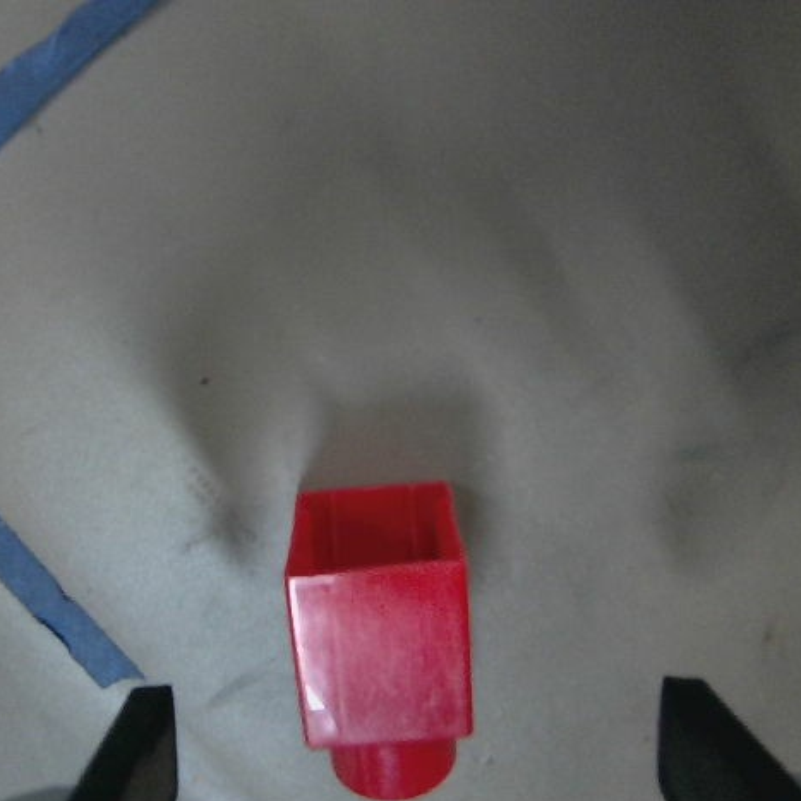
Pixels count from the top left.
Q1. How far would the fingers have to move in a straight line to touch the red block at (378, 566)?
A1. About 4.2 centimetres from the red block at (378, 566).

